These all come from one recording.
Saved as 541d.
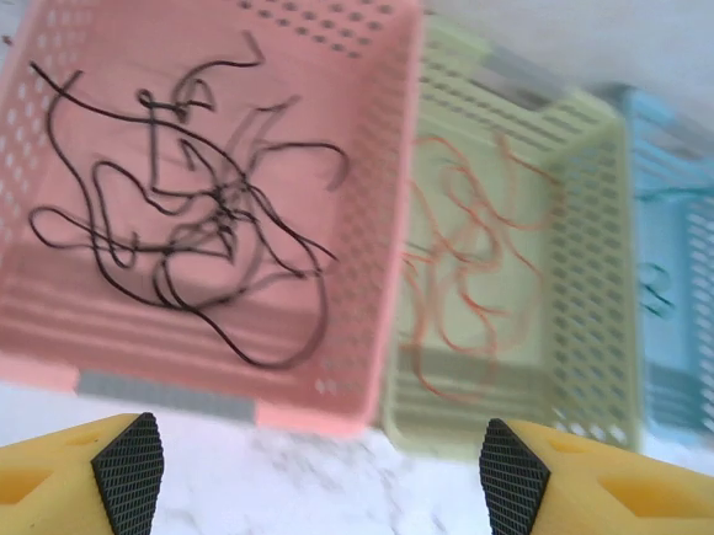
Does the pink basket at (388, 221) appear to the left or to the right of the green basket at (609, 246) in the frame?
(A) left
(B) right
(A)
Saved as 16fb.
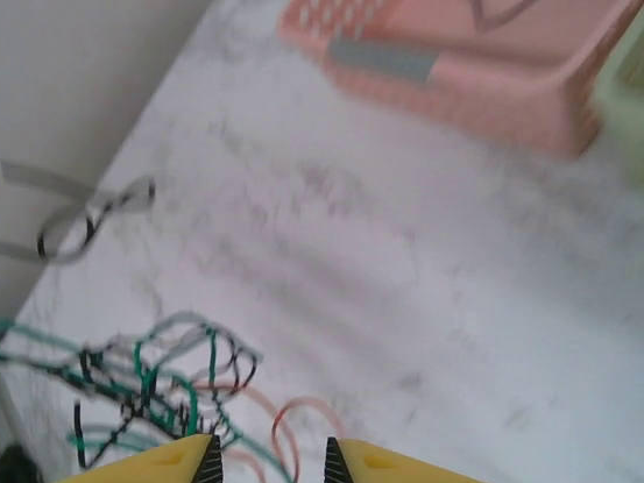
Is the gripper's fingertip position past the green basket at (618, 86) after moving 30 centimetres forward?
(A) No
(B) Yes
(B)
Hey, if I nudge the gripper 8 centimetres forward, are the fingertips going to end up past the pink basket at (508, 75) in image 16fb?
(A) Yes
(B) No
(B)
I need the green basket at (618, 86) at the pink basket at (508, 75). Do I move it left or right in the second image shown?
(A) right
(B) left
(B)
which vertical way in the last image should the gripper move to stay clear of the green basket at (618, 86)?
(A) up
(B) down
(B)
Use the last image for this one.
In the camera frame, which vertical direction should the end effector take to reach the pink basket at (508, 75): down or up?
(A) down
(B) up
(B)
